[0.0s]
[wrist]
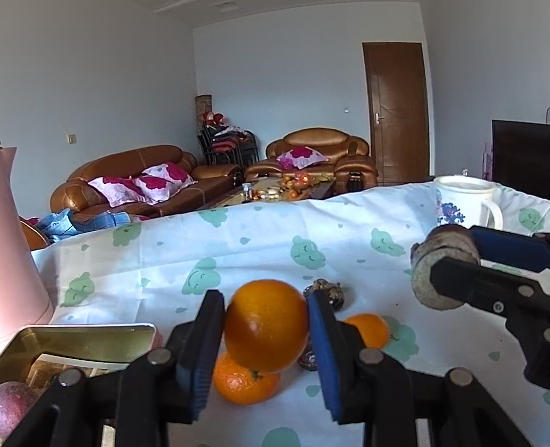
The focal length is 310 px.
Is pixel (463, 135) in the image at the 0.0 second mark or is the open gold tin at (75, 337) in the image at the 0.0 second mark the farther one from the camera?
pixel (463, 135) in the image at the 0.0 second mark
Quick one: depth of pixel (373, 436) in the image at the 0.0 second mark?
0.05m
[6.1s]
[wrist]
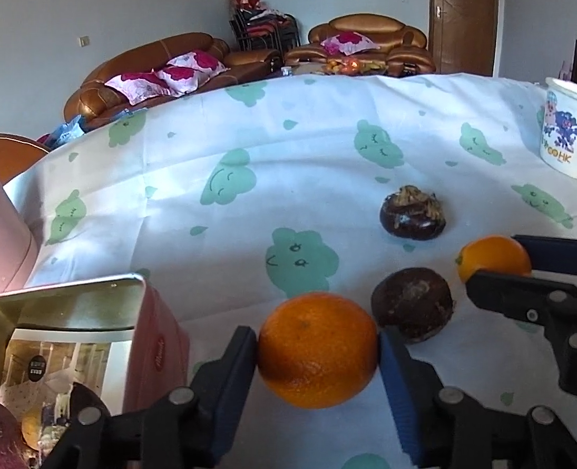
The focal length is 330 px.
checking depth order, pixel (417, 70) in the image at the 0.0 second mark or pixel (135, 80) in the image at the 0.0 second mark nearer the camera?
pixel (135, 80) in the image at the 0.0 second mark
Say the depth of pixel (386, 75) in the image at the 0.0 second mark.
3.77m
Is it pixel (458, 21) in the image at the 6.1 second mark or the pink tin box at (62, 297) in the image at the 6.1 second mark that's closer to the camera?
the pink tin box at (62, 297) in the image at the 6.1 second mark
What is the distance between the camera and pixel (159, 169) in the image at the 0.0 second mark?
2.93m
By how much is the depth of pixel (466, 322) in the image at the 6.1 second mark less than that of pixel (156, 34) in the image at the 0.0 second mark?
3.21m
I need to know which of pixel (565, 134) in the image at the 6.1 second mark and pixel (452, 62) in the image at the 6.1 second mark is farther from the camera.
pixel (452, 62) in the image at the 6.1 second mark
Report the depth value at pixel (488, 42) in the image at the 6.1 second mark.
2.95m
